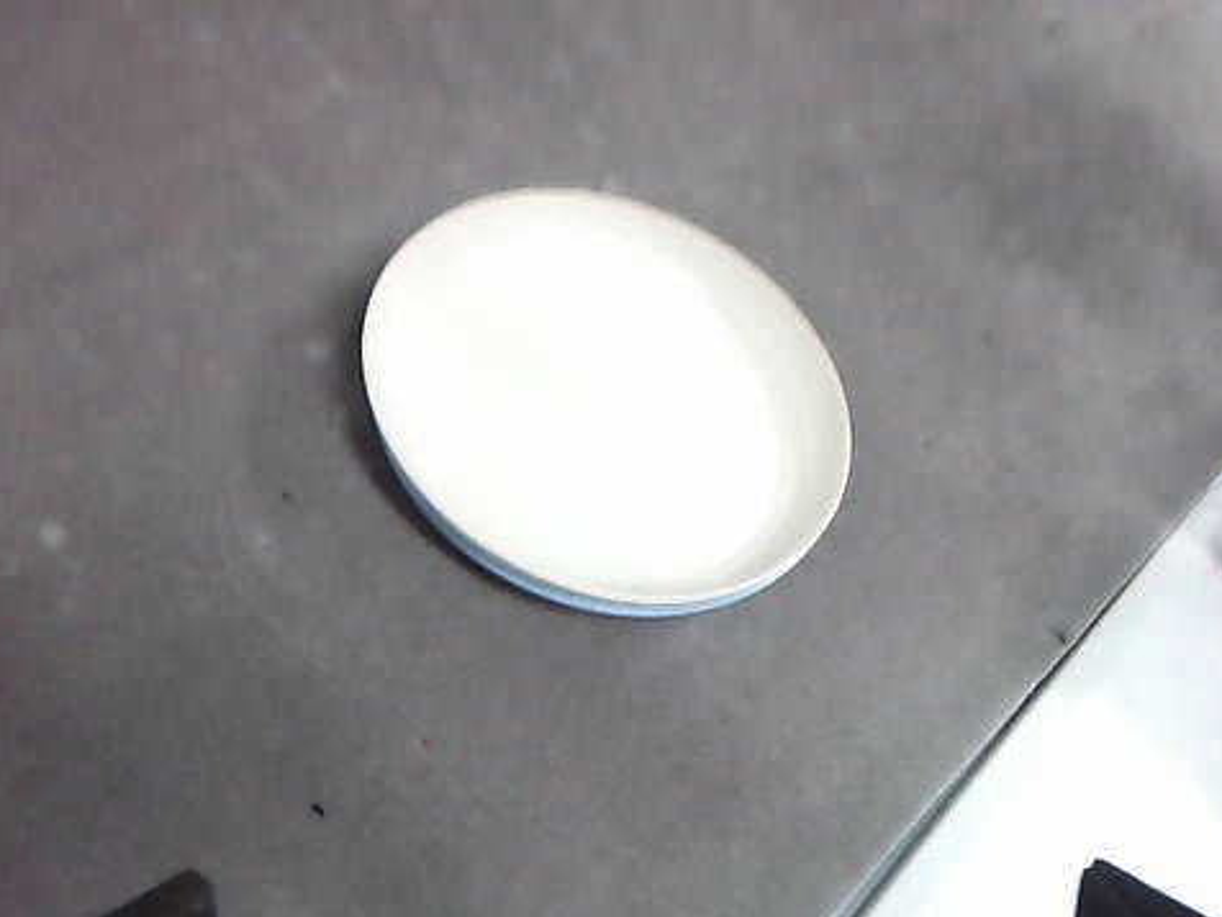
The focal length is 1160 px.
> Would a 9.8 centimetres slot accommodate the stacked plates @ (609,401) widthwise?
no
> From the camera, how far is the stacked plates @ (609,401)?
approximately 502 millimetres
